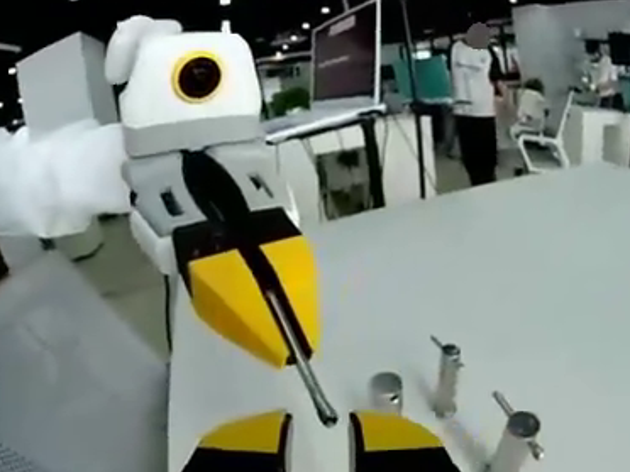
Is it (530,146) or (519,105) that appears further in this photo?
(519,105)

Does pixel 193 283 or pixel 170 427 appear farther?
pixel 170 427

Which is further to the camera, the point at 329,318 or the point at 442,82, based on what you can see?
the point at 442,82

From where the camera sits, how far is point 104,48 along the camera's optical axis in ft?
12.97

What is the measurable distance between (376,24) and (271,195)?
0.64 meters

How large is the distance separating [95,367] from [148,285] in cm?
238.3

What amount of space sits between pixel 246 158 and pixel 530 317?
30.7 centimetres

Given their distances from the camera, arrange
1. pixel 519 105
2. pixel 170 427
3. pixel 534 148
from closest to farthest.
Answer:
pixel 170 427
pixel 534 148
pixel 519 105

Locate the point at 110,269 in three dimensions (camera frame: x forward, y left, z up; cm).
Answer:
(278.5, 178.7, -27.9)

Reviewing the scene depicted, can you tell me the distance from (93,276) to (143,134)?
3.18 metres

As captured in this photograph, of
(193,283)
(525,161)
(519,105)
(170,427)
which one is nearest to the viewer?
(193,283)

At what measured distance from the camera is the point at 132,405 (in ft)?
0.85

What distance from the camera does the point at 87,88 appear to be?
3.58m

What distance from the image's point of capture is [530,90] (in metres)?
2.80

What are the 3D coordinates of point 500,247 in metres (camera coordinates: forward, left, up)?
(0.452, -0.257, -0.014)

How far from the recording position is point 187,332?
383 millimetres

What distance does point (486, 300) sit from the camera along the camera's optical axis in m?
0.35

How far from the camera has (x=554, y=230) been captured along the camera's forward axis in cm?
47.4

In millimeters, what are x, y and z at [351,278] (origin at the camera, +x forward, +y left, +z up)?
(446, -46, -53)

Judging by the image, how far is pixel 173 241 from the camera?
137 millimetres

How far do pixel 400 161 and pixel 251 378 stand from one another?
2.04 meters

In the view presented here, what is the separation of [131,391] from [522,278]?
17.14 inches

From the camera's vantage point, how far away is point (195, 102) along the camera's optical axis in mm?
164
